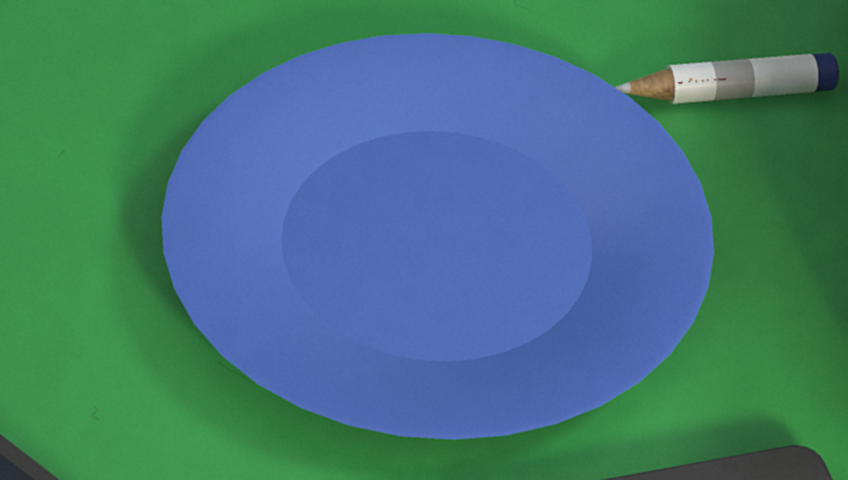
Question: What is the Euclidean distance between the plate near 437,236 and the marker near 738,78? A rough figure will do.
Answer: 16 centimetres

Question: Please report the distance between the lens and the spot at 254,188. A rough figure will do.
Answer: 78 centimetres

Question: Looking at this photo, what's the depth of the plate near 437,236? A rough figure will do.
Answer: 78 centimetres

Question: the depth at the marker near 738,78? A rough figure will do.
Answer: 83 centimetres

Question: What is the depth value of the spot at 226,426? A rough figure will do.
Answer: 71 centimetres

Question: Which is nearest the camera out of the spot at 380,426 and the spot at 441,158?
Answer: The spot at 380,426

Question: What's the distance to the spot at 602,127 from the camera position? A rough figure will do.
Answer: 81 centimetres

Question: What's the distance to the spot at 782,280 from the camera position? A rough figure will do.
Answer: 78 centimetres

